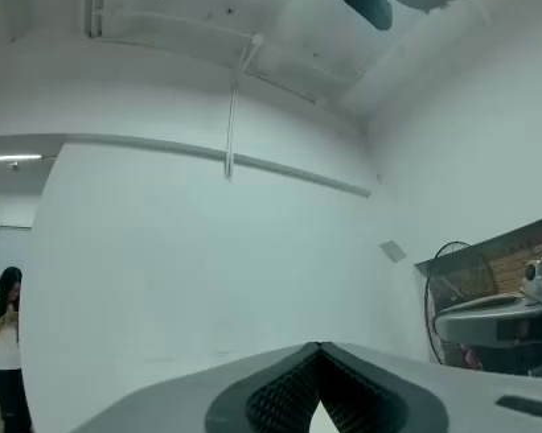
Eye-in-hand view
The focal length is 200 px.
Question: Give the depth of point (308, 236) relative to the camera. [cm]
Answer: 127.9 centimetres

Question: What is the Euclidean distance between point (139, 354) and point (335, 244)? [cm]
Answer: 127.6 centimetres

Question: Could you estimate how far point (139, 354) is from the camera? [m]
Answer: 0.690 metres

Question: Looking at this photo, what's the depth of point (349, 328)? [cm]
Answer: 106.2 centimetres

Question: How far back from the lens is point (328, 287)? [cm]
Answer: 115.4 centimetres

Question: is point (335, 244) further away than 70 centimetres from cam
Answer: Yes

